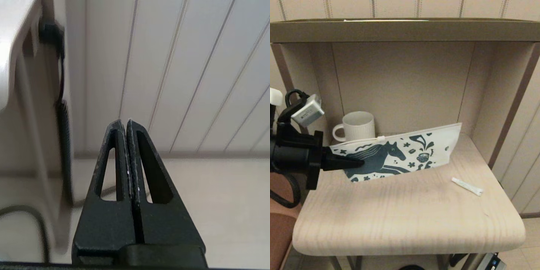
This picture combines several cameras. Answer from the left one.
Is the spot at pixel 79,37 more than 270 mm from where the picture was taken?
yes

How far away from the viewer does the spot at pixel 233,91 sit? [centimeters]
It's 85.7 cm away.

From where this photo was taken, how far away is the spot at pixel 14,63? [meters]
The depth is 0.229 m.

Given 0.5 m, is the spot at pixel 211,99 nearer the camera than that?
no

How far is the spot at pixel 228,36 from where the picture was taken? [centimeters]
That's 70.3 cm.

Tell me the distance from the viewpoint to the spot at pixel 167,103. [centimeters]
86.8 cm.

